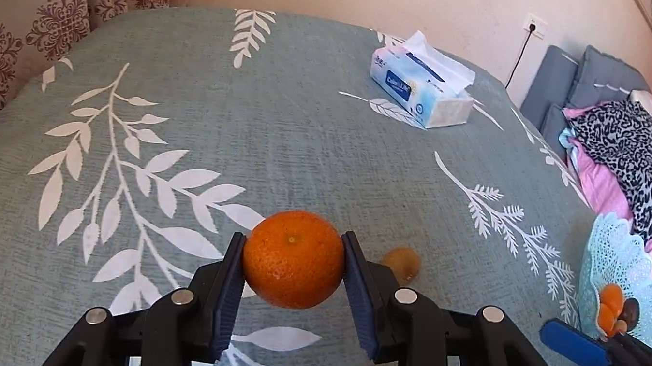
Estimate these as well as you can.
### Is it the tissue pack or the orange mandarin that's closer to the camera?
The orange mandarin

### Looking at the picture, what's the actual width of the orange mandarin, in millimeters?
38 millimetres

### Can you tell how far the brownish kiwi-like fruit is from the camera, in millimeters?
173 millimetres

